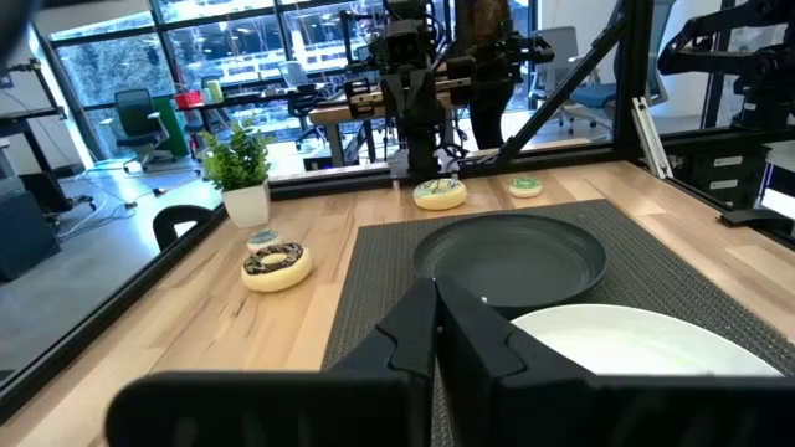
Q: Suppose the robot wants the white plate near (622, 340) to leave its view as fast as possible. Should it rotate the camera right or left?
A: left
Q: If this photo were mirrored side-to-side, on which side of centre would the white donut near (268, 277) be: right or left?
A: right
Q: Which vertical line of a 3x3 composition grid lies closer to the white donut: right or left?
A: left
